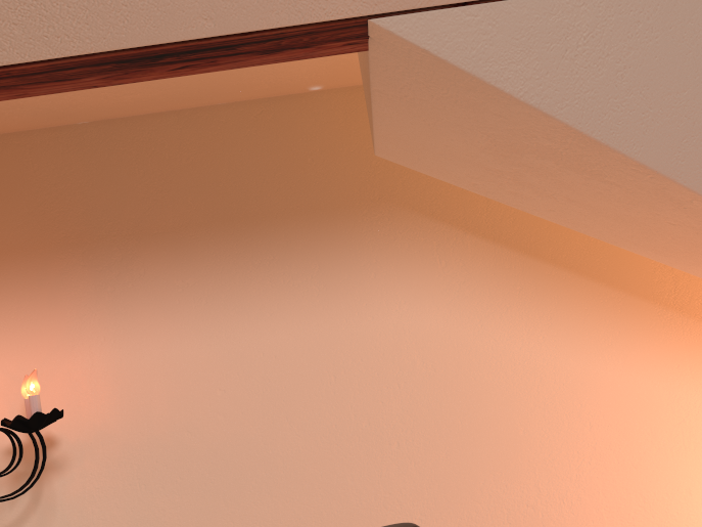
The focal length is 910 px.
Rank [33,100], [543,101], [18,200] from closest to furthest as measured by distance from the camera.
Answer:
1. [543,101]
2. [33,100]
3. [18,200]

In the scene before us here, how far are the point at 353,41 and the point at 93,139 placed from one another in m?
1.52

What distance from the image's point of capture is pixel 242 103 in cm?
274

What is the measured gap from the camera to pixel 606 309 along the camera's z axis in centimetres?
260

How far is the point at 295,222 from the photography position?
8.77 ft

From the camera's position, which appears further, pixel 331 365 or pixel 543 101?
pixel 331 365

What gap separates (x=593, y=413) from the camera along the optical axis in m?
2.56

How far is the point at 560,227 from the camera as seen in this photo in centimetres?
264

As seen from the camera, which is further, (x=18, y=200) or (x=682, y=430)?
(x=18, y=200)

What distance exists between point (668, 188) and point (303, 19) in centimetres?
68

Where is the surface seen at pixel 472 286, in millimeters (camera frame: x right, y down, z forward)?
(353, 66, 2622)

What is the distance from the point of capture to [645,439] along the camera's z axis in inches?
100

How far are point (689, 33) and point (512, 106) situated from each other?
280 mm

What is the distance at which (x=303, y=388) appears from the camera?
2599 millimetres

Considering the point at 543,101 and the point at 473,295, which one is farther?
the point at 473,295

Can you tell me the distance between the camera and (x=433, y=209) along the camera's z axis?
266 cm

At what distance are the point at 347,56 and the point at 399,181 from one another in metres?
0.39

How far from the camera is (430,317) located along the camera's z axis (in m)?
2.61

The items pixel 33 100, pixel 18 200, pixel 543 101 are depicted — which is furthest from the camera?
pixel 18 200

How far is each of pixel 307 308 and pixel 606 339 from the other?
0.87 m

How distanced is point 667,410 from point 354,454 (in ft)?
2.97

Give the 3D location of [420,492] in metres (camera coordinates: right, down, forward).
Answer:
(0.20, 0.66, 2.55)

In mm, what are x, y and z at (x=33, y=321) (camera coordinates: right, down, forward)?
(-929, 172, 2659)
